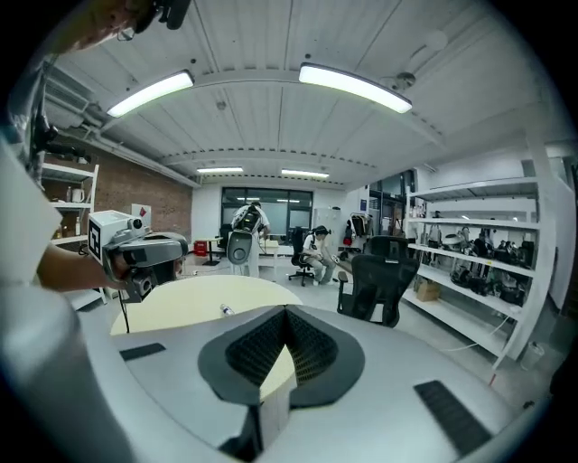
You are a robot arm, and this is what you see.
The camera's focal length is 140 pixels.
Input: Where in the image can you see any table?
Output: 200,299
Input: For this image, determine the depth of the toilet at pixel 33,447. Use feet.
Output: no toilet visible
